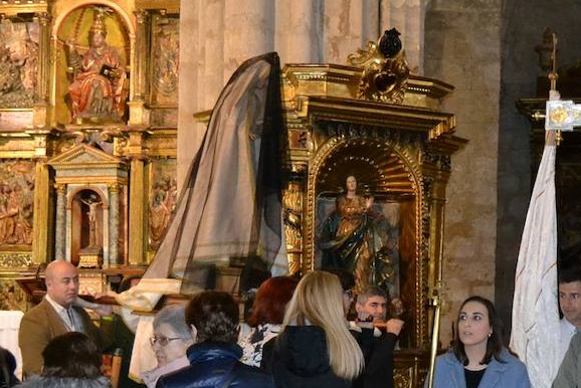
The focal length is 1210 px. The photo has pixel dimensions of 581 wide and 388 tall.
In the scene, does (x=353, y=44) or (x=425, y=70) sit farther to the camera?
(x=425, y=70)

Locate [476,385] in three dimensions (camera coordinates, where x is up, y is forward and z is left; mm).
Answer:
(-866, 5416, -840)

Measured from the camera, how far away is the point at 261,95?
761 centimetres

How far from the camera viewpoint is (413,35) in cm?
1186

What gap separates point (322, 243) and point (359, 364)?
542cm

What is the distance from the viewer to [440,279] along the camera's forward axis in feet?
29.4

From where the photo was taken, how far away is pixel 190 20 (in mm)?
11319

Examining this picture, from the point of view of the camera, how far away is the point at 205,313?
4364 millimetres

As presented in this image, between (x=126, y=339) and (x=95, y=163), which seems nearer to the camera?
(x=126, y=339)

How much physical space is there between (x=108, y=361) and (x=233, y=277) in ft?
3.49

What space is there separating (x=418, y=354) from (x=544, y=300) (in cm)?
427

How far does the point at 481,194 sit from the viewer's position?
15.8 metres

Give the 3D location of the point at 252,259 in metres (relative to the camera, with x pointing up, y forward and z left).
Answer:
(-0.39, 7.18, 0.22)

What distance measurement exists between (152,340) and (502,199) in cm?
1563

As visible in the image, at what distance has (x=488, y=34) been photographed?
16339 mm

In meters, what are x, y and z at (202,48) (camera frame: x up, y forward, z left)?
(1.27, 11.04, 0.76)

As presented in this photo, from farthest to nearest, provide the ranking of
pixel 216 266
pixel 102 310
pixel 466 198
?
1. pixel 466 198
2. pixel 102 310
3. pixel 216 266

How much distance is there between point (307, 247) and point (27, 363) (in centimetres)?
333

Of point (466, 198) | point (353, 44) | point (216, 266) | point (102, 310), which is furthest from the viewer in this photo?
point (466, 198)

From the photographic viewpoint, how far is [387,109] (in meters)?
9.99

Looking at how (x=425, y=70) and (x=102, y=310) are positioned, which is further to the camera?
(x=425, y=70)

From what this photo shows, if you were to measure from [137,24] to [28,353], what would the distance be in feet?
37.1

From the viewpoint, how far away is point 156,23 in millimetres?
17622
